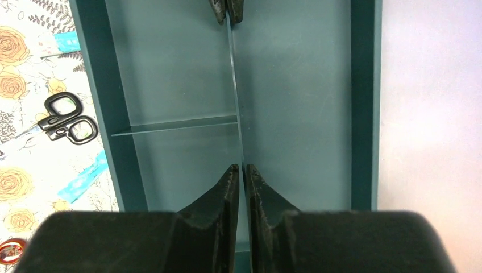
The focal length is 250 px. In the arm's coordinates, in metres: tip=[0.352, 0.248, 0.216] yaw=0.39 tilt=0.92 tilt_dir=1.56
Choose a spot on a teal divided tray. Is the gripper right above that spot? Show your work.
Teal divided tray: at (288, 121)
Spot straight below the gripper: (175, 145)
Gap right in the picture: about 0.036 m
Gap up in the picture: about 0.029 m
Picture right, in the arm's axes = (cos(yaw), sin(yaw)) = (cos(0.39), sin(0.39)) = (0.925, 0.380)
Picture up, in the arm's axes = (-sin(yaw), cos(yaw)) = (-0.380, 0.925)
Move = gap right * picture right + gap up * picture up = 0.036 * (0.925, 0.380) + 0.029 * (-0.380, 0.925) = (0.022, 0.041) m
Target = tip + move = (0.352, 0.248) + (0.022, 0.041) = (0.374, 0.289) m
Length of the move = sqrt(0.022^2 + 0.041^2) = 0.047 m
Lined up (within 0.02 m)? 0.047 >= 0.02, so no
